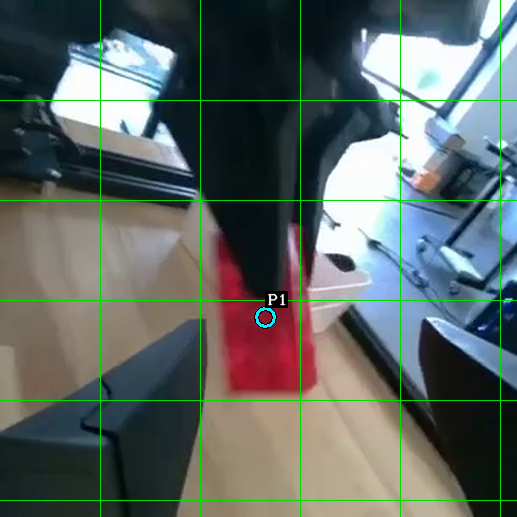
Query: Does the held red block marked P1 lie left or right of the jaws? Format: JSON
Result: {"value": "left"}
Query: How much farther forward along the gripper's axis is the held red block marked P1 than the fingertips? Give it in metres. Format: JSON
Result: {"value_m": 0.039}
